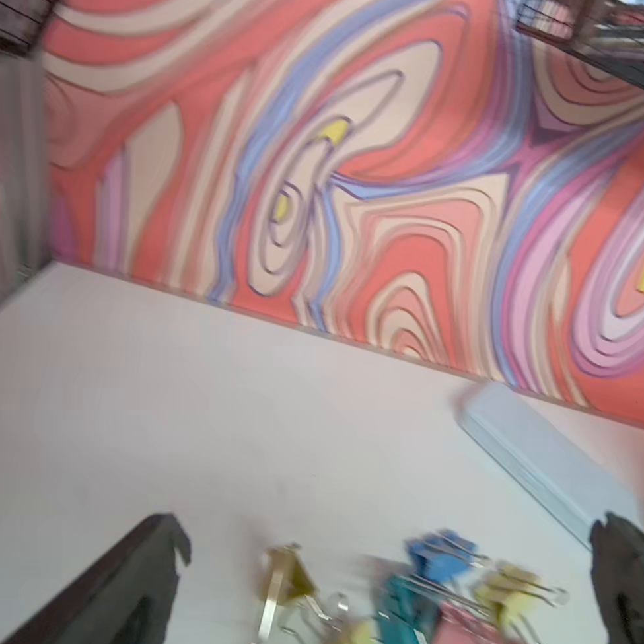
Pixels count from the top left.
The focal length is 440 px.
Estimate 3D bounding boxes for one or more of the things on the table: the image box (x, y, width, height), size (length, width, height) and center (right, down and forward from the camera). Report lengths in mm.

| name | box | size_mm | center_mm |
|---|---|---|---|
| yellow binder clip | [474, 563, 94, 66] | [92, 38, 20] | [175, 214, 380] |
| blue binder clip | [406, 530, 83, 53] | [62, 37, 21] | [108, 186, 388] |

